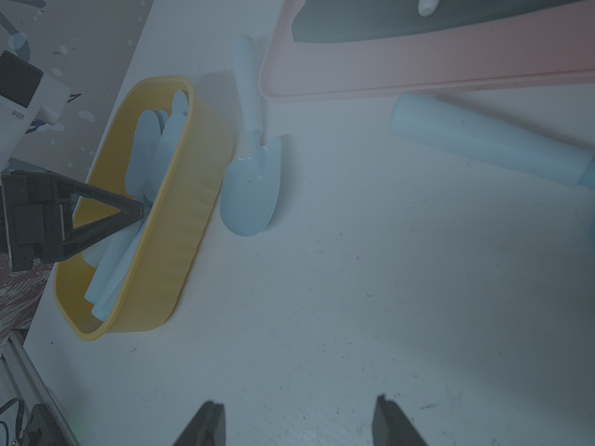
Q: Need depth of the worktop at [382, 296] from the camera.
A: 210mm
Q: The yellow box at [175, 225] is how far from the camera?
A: 295mm
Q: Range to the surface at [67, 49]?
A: 576mm
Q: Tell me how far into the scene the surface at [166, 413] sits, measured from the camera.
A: 294mm
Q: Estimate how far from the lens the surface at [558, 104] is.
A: 184mm
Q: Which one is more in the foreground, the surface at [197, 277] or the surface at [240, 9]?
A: The surface at [197, 277]
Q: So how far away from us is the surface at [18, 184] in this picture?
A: 239mm
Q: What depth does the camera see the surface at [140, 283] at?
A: 280mm
